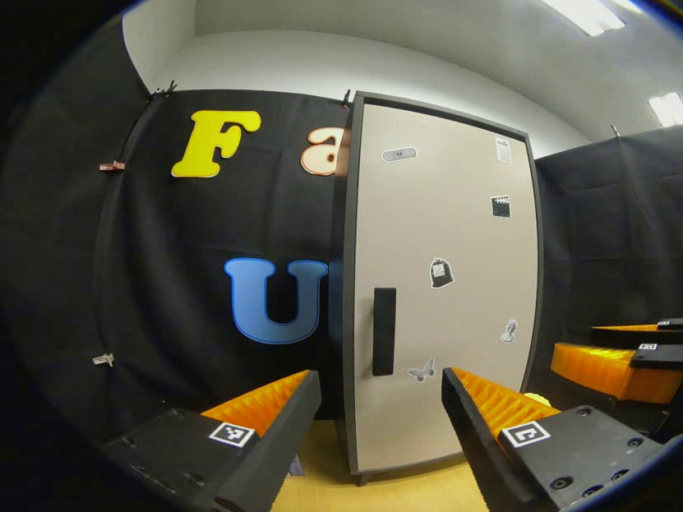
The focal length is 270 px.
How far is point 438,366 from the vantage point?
37.2 cm

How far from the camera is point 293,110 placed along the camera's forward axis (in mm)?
876

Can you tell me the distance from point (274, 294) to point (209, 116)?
0.781 m

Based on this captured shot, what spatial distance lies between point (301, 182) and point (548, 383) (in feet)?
5.443

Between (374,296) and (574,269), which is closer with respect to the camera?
(374,296)

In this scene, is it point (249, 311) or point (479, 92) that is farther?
point (479, 92)

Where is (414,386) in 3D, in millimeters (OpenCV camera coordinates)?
(110, 242, 366)

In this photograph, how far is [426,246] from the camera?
1.234 feet

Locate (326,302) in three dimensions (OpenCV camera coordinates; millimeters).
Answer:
(-49, 167, 817)

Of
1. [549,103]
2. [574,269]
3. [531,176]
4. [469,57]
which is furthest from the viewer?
[549,103]

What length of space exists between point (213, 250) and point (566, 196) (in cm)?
165.4

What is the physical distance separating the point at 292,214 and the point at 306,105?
533 millimetres

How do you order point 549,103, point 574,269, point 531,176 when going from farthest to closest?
point 549,103
point 574,269
point 531,176

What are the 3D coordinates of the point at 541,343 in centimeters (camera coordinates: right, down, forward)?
(106.1, 56.7, 105.2)

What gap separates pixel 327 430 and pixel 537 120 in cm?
250.1

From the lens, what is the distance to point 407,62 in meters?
1.111

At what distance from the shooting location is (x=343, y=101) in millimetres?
942

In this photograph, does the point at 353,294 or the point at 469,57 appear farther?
the point at 469,57

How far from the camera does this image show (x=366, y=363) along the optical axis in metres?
0.357

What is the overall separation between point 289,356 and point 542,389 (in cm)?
136.9

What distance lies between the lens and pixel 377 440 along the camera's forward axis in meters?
0.356

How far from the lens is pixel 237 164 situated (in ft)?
2.609

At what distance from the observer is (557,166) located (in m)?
1.025
